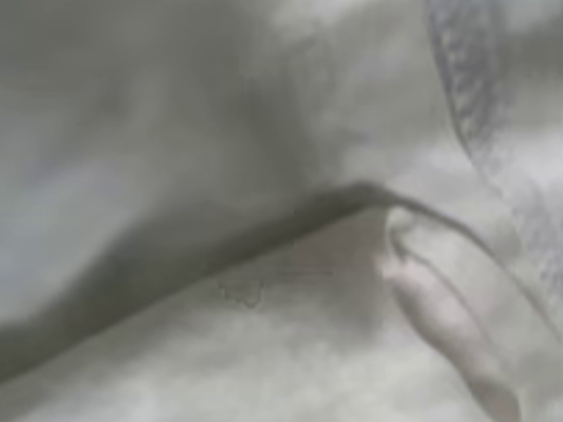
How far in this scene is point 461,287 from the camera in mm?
136

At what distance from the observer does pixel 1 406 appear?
6.86 inches

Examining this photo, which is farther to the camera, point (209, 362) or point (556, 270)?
point (209, 362)

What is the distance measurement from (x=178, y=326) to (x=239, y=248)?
1.9 cm

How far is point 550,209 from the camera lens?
12.5 cm

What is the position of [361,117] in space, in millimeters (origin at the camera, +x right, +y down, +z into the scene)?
(12, -13, 128)

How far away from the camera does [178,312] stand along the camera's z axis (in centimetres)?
15.3

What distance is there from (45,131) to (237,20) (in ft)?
0.125

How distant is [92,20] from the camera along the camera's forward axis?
134 millimetres

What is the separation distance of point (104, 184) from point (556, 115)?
71 mm

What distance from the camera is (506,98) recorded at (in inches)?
4.69

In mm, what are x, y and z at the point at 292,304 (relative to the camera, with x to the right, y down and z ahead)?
(2, 15, 145)

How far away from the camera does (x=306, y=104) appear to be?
0.130 metres

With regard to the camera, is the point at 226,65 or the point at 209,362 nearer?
the point at 226,65

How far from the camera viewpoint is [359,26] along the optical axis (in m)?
0.122

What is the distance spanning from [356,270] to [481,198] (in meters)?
0.023

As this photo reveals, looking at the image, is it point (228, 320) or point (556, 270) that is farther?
point (228, 320)

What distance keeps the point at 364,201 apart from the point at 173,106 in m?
0.032

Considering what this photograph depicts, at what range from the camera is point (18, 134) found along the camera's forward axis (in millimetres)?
147

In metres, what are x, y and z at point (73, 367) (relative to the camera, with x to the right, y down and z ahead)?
(-0.037, 0.028, 0.165)
